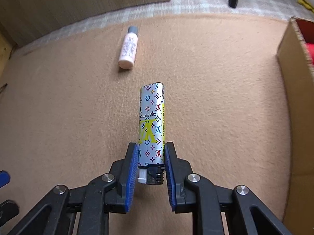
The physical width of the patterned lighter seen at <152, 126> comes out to 2 centimeters.
